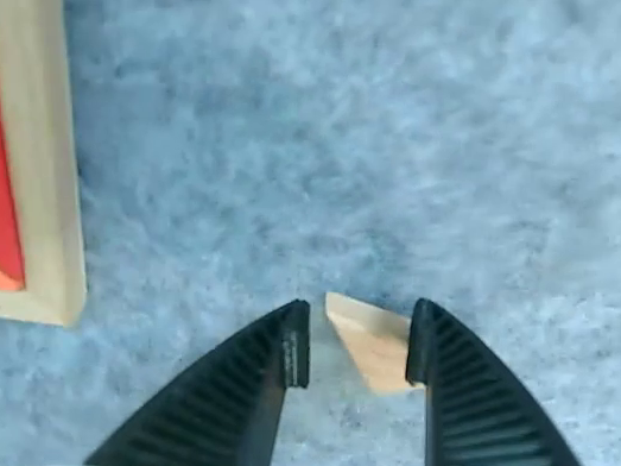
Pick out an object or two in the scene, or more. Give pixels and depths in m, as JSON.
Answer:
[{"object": "grey carpet", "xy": [448, 98], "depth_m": 0.100}, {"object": "small plain-wood triangle", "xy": [375, 350], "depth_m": 0.130}, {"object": "square wooden tray", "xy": [45, 145], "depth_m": 0.106}]

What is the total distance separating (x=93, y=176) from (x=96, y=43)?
0.028 metres

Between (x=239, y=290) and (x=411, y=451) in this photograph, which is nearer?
(x=239, y=290)

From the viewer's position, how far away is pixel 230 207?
11.6cm

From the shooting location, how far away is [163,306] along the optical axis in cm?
13.2

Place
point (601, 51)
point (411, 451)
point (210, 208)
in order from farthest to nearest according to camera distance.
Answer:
1. point (411, 451)
2. point (210, 208)
3. point (601, 51)

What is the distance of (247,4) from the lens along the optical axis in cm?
9.5

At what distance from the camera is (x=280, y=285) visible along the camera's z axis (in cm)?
12.6

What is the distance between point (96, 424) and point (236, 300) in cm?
6.2

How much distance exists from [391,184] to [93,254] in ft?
0.230

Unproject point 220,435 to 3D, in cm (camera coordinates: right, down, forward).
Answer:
(-1.4, 3.2, 8.8)

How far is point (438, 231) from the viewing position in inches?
4.51

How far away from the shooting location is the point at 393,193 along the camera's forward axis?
111 mm

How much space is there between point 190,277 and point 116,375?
0.129 ft

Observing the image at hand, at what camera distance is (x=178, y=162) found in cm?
11.2

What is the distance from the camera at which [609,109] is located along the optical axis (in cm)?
9.8

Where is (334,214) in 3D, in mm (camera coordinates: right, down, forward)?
(5, -4, 114)

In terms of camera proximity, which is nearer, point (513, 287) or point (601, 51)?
point (601, 51)
